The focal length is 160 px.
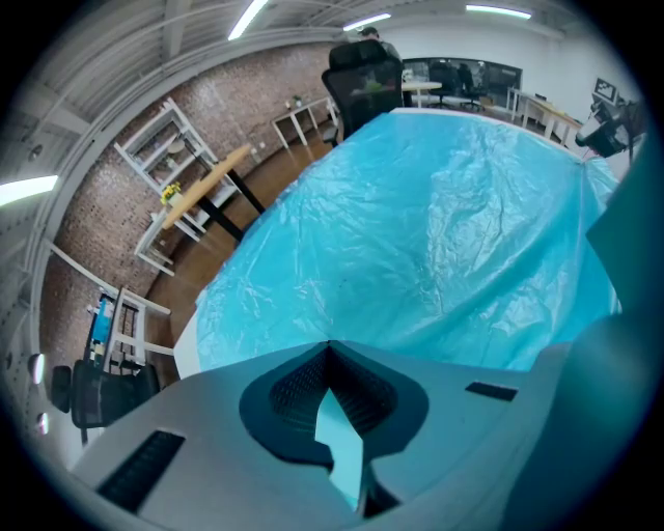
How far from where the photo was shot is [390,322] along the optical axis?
0.322 feet

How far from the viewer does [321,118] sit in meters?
3.42

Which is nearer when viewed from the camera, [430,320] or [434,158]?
[430,320]

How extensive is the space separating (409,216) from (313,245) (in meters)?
0.10

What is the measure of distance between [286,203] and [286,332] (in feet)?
0.57

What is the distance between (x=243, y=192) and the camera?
132.1 centimetres

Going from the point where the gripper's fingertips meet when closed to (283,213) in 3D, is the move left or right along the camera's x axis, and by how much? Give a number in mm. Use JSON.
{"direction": "left", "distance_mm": 69}

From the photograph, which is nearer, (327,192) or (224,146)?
(327,192)

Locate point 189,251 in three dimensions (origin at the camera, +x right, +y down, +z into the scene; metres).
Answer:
(-2.332, -0.161, 2.127)

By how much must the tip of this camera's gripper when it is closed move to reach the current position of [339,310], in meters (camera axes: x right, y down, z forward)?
(0.001, -0.016, 0.005)

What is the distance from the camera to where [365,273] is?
4.85 inches

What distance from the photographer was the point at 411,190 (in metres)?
0.15

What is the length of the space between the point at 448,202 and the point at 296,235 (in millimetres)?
167

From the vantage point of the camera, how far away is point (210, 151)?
1.76 meters

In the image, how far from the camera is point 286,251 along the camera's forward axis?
0.540 feet

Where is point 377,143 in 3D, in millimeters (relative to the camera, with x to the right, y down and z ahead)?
(89, -214, 238)

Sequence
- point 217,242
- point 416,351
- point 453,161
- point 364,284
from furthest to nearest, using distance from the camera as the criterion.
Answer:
1. point 217,242
2. point 453,161
3. point 364,284
4. point 416,351

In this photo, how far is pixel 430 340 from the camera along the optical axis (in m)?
0.08

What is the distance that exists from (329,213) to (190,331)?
0.24 meters

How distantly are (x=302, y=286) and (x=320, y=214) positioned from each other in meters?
0.09

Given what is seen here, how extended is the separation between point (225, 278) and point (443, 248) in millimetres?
238

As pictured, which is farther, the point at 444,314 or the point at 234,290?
the point at 234,290

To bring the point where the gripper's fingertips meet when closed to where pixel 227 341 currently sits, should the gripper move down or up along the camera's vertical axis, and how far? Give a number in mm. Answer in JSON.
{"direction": "down", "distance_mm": 28}

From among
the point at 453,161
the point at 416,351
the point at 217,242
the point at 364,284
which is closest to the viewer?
the point at 416,351

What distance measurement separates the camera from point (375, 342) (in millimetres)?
95

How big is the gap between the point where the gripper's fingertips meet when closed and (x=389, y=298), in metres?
0.04

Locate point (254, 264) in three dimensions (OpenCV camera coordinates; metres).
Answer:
(-0.085, 0.005, 0.172)
